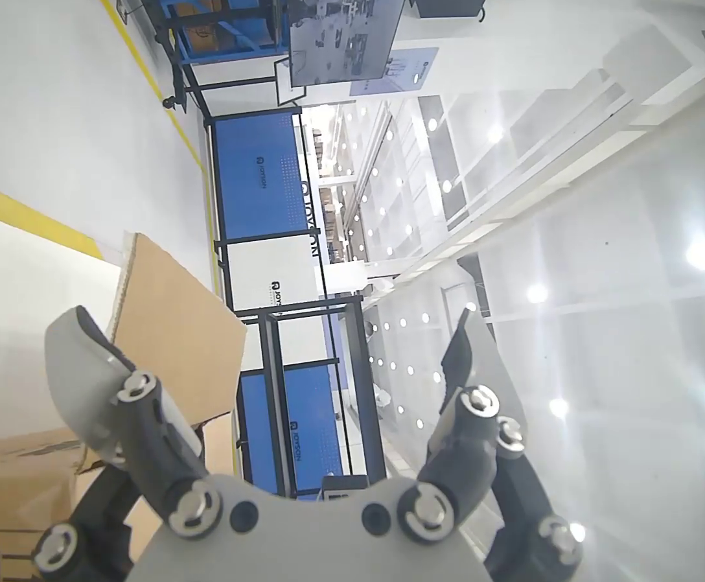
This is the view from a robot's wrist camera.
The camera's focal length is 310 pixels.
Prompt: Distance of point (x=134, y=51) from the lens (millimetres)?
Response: 1743 mm.

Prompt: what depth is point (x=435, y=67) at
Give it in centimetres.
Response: 314.4 cm.

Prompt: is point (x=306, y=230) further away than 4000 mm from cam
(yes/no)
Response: No.

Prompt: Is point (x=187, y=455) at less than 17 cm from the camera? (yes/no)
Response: Yes.

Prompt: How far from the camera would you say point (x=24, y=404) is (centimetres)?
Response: 23.5 cm.

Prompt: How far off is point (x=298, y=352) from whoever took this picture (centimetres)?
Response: 314.8 cm.

